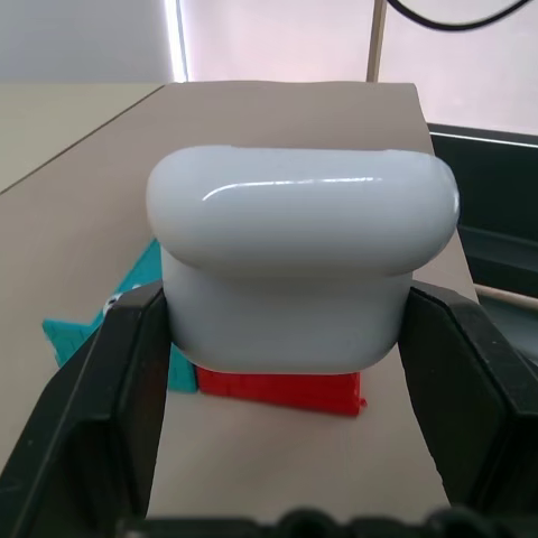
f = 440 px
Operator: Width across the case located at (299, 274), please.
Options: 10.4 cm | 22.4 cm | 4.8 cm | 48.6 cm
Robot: 4.8 cm
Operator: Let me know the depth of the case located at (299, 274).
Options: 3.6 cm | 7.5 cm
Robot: 7.5 cm
